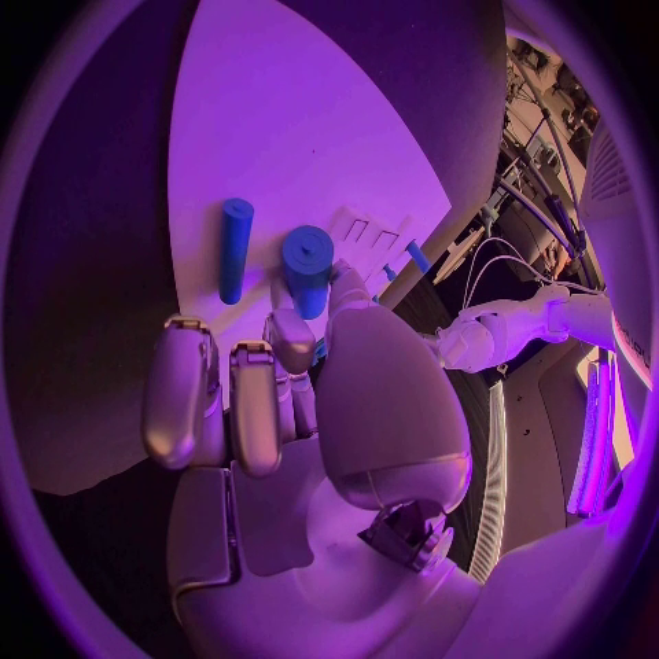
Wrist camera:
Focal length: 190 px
How far back from the lens is the surface at (x=205, y=298) (m)?
0.103 metres
dist the blue cylinder at pixel (x=309, y=265) to the blue rod at pixel (x=236, y=247) (m)?
0.044 metres
I want to know how far the blue cylinder at pixel (x=309, y=265) is from the camera. (in m)
0.107 metres
In this image, which is closer: the surface at (x=225, y=310) or the surface at (x=232, y=257)?
the surface at (x=232, y=257)
Say the depth of the surface at (x=275, y=173). (in m)
0.075 metres
Guess how far the blue rod at pixel (x=236, y=247) is from the lens. (in m)
0.076 metres
Is it the case that the surface at (x=367, y=153) lies farther from the camera than the surface at (x=411, y=253)? True or false?
false
